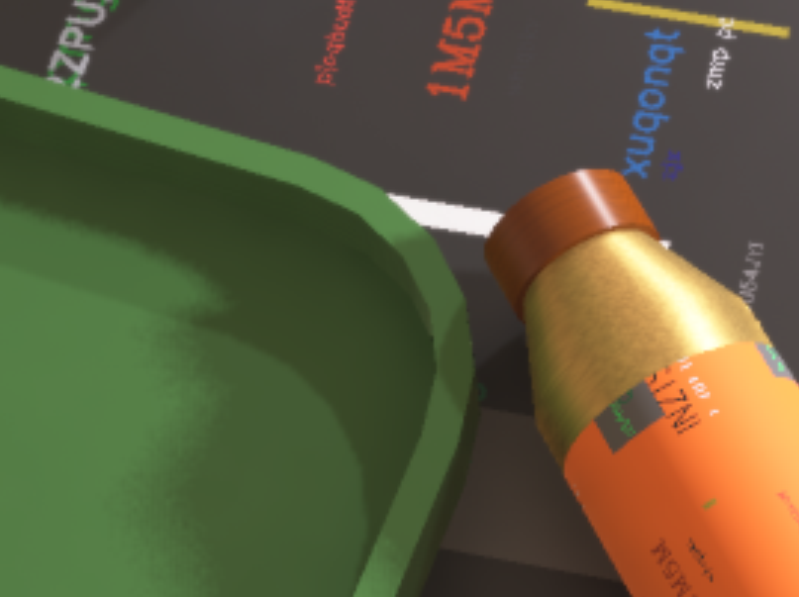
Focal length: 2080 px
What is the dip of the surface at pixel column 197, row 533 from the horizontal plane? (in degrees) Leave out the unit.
0

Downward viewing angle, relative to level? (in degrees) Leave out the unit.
60

